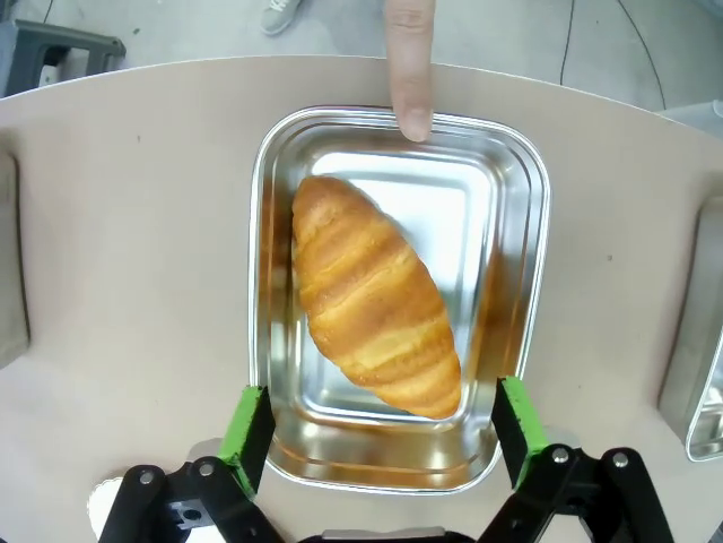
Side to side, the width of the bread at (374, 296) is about seven centimetres.
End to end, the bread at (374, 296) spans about fourteen centimetres.
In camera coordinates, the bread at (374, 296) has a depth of eighteen centimetres.
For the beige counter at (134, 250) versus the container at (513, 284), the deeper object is the beige counter.
